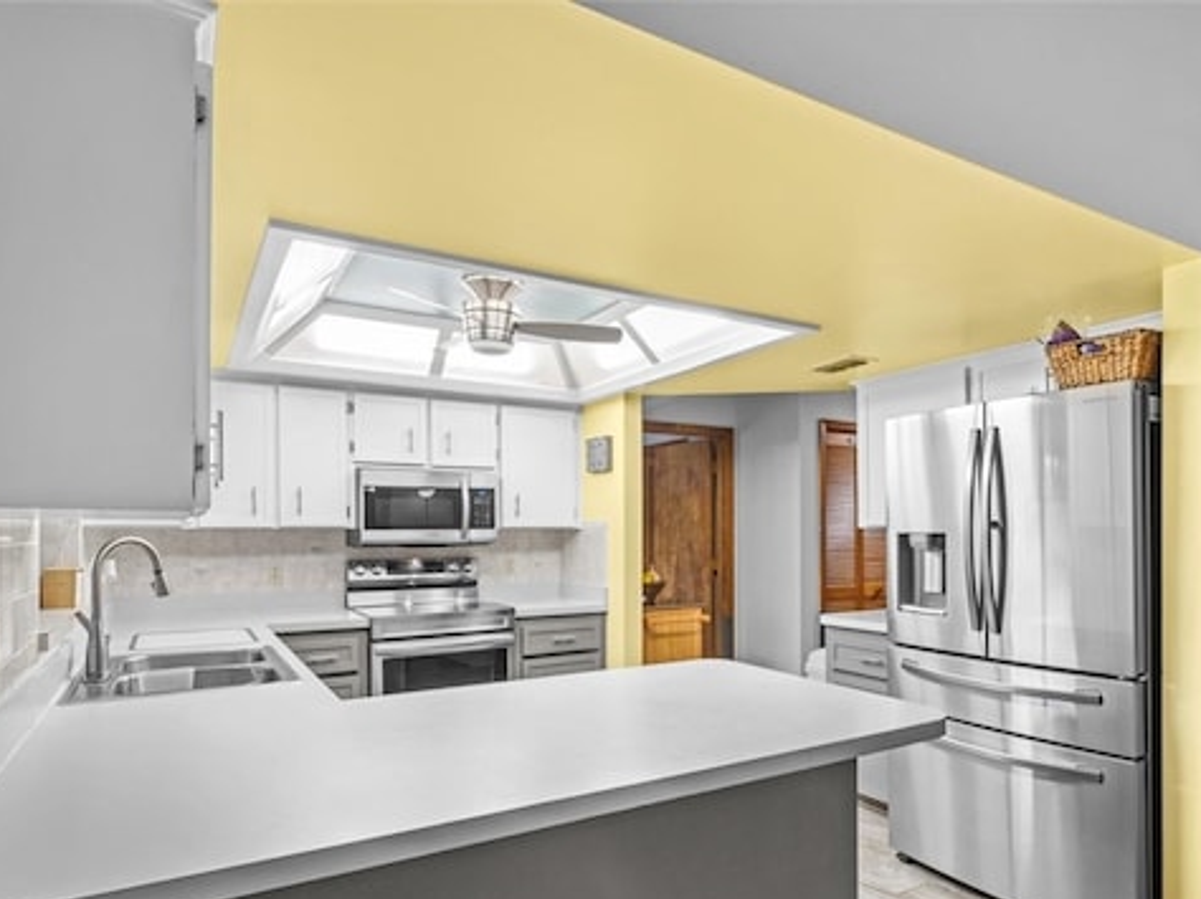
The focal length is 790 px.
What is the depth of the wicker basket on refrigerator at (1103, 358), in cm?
251.7
